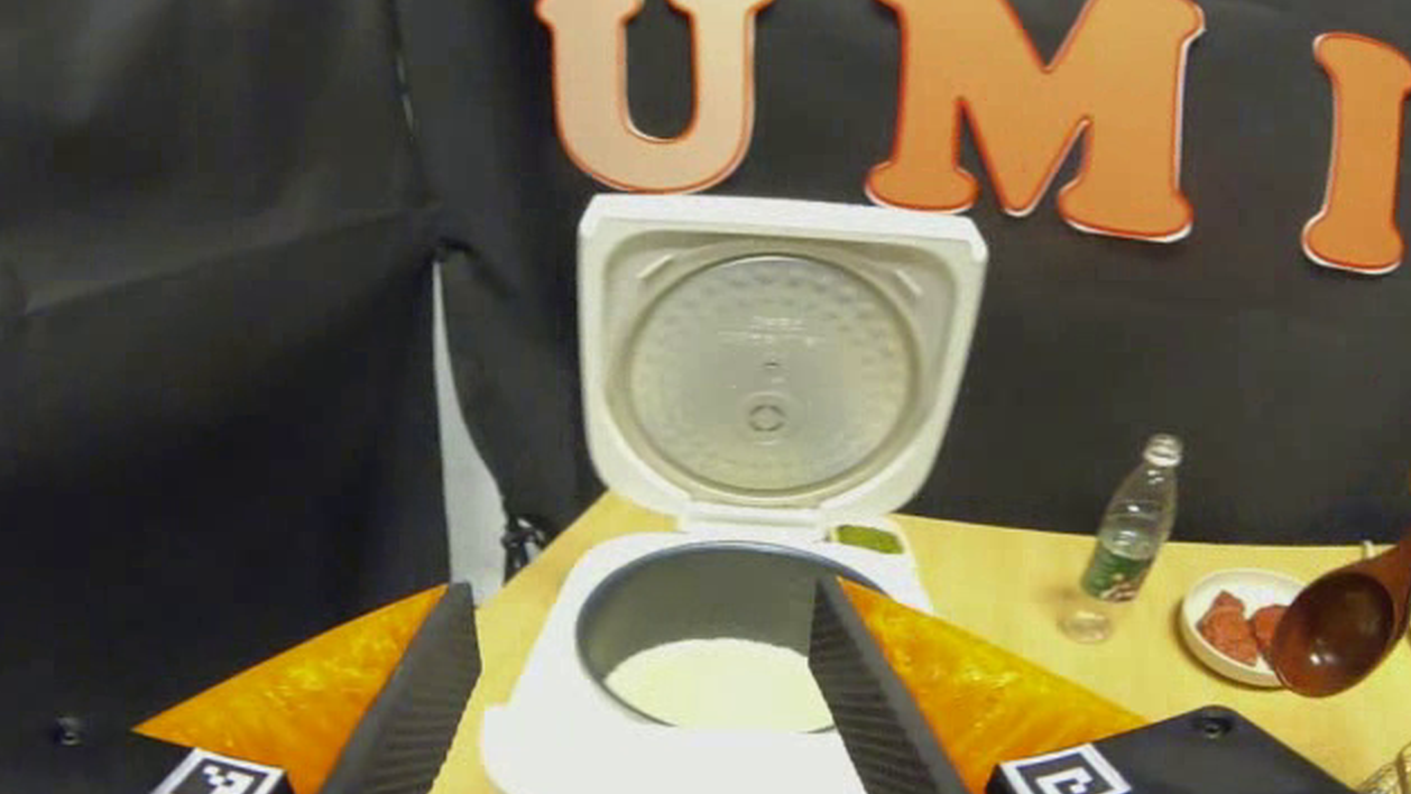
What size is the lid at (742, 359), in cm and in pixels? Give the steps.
Real span ≈ 24.2 cm
Edge pixels: (581, 350), (962, 373)
Span in pixels = √((962 - 581)² + (373 - 350)²) = 382 px
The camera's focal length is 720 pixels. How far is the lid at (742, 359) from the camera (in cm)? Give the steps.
Depth = focal length × real span / span in pixels = 720 × 24.2 / 382 = 45.6 cm
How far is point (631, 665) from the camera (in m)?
0.444
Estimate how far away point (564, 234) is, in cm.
102.8
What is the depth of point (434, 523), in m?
1.195
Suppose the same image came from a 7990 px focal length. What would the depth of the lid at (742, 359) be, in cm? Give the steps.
Depth = focal length × real span / span in pixels = 7990 × 24.2 / 382 = 506.2 cm
